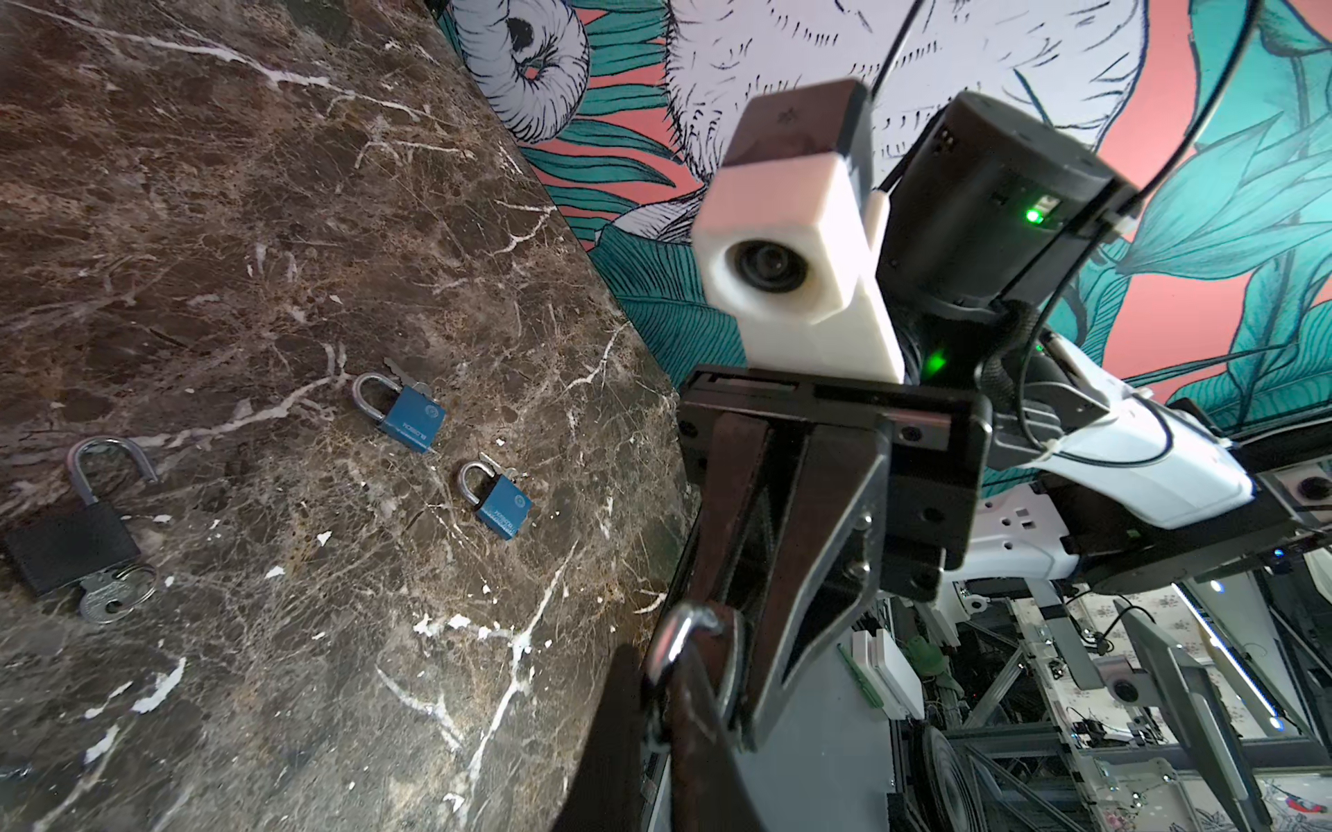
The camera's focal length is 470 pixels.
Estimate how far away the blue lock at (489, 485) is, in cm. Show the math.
Physical span: about 6.3 cm
Edges: (473, 462), (519, 528)
Apparent span = sqrt((519 - 473)^2 + (528 - 462)^2) = 80 px
Depth = focal length * physical span / apparent span = 470 * 6.3 / 80 = 37.0 cm
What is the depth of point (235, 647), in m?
0.231
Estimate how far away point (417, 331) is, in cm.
38.8
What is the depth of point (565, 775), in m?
0.333
